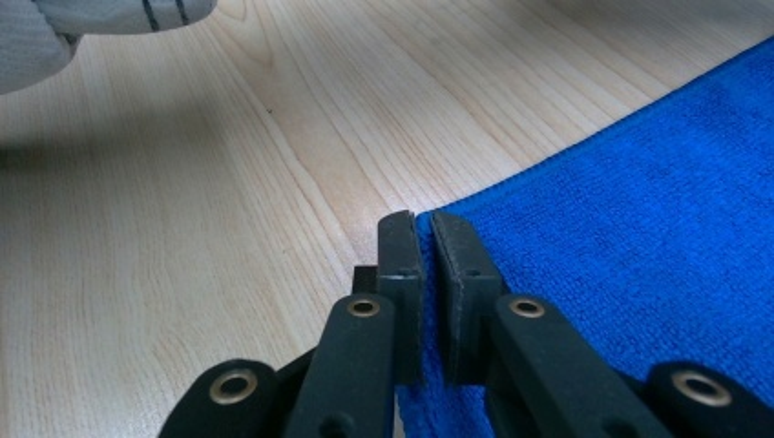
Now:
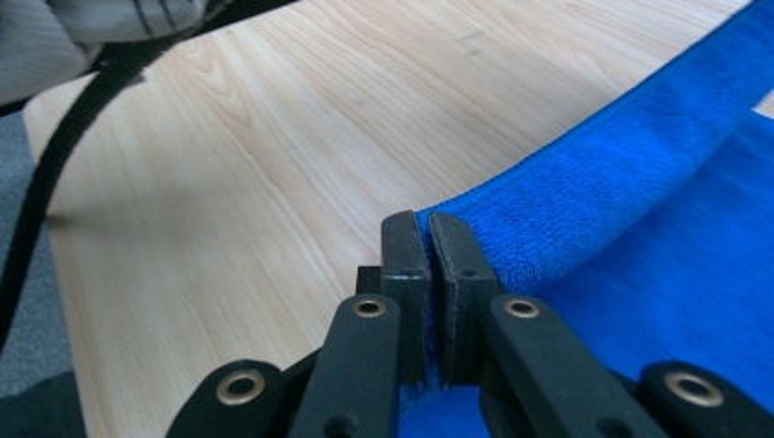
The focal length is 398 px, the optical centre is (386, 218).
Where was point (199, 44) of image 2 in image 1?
out of view
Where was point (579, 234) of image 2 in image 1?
moved
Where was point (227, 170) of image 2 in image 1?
[232, 136]
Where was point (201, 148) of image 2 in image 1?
[198, 98]
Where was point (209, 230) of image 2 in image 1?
[197, 236]
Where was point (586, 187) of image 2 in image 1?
moved
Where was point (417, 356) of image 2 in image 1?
on the gripper
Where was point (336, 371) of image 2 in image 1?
on the gripper
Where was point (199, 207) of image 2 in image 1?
[187, 194]
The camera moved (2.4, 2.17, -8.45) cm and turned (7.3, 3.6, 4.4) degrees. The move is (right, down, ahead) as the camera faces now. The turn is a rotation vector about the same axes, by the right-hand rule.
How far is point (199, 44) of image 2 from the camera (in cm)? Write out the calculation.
Match in image 1: out of view, so can't triangulate
Depth ≈ 33.3 cm
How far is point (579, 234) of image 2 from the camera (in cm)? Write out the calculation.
Match in image 1: it moved, so can't triangulate
Depth ≈ 13.3 cm
